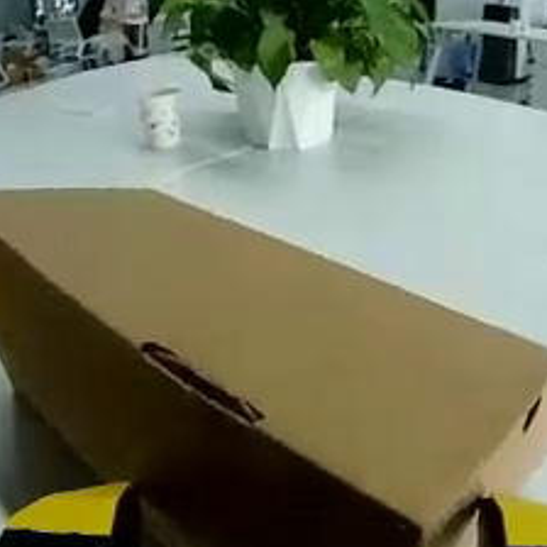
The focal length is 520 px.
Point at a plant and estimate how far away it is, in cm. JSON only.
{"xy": [274, 3], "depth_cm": 58.3}
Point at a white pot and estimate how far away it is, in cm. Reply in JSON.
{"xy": [291, 115], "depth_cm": 69.2}
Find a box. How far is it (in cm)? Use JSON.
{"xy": [306, 518], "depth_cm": 8.4}
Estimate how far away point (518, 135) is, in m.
0.807
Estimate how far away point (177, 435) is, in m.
0.106
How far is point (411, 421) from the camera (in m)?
0.105
